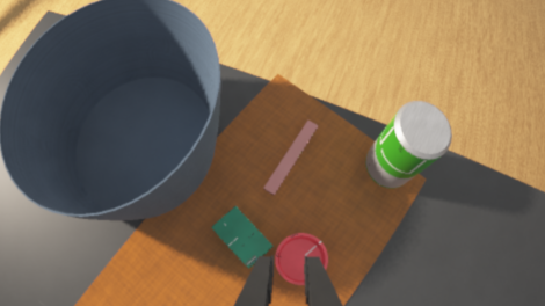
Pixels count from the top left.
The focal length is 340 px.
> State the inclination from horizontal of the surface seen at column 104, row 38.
81 deg
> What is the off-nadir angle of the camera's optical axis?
20 deg
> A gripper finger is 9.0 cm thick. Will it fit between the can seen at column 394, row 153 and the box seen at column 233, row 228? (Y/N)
Y
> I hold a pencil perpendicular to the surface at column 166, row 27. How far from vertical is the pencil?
82 deg
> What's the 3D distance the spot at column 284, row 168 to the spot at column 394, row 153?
14.2 cm
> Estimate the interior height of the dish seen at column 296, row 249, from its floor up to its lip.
1.4 cm
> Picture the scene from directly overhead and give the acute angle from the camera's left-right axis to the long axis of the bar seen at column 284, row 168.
58 deg
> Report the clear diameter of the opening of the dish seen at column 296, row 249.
5.4 cm
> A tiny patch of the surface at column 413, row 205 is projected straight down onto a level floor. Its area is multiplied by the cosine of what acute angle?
5 deg
